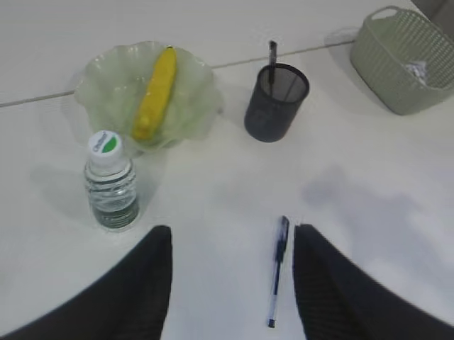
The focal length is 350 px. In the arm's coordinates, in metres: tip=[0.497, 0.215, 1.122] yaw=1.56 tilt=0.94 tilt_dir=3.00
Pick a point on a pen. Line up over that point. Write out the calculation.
Pen: at (282, 235)
Going straight down, the gripper lands: below the picture
Error right in the picture ≈ 0.139 m
Error up in the picture ≈ 0.135 m
Picture right, in the arm's axes = (cos(yaw), sin(yaw)) = (cos(1.56), sin(1.56)) = (0.011, 1.000)
Picture up, in the arm's axes = (-sin(yaw), cos(yaw)) = (-1.000, 0.011)
Move = error right × picture right + error up × picture up = 0.139 × (0.011, 1.000) + 0.135 × (-1.000, 0.011) = (-0.133, 0.140) m
Target = tip + move = (0.497, 0.215) + (-0.133, 0.140) = (0.364, 0.355) m
Distance to move = √((-0.133)² + 0.140²) = 0.193 m
Lined up already (within 0.02 m)? 0.193 ≥ 0.02, so no
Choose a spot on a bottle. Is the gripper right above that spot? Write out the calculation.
Bottle: at (109, 171)
Going straight down, the gripper lands: below the picture
Error right in the picture ≈ -0.088 m
Error up in the picture ≈ 0.139 m
Picture right, in the arm's axes = (cos(yaw), sin(yaw)) = (cos(1.56), sin(1.56)) = (0.011, 1.000)
Picture up, in the arm's axes = (-sin(yaw), cos(yaw)) = (-1.000, 0.011)
Move = error right × picture right + error up × picture up = -0.088 × (0.011, 1.000) + 0.139 × (-1.000, 0.011) = (-0.140, -0.086) m
Target = tip + move = (0.497, 0.215) + (-0.140, -0.086) = (0.357, 0.129) m
Distance to move = √((-0.140)² + (-0.086)²) = 0.164 m
Lined up (within 0.02 m)? 0.164 ≥ 0.02, so no
